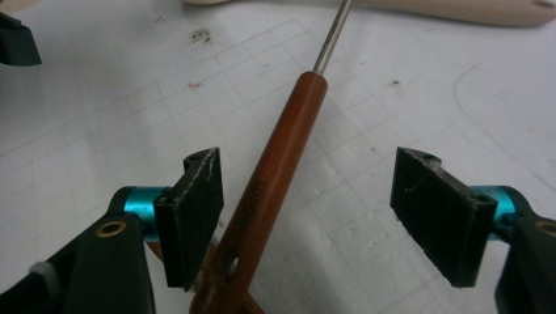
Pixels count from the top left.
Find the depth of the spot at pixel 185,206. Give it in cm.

7.2 cm

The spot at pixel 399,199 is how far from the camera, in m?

0.096 m

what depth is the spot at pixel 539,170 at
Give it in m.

0.141 m

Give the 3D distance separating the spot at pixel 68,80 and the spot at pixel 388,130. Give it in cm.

24.9 cm

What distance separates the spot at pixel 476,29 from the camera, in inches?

7.6 in

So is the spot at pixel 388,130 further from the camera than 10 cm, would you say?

yes

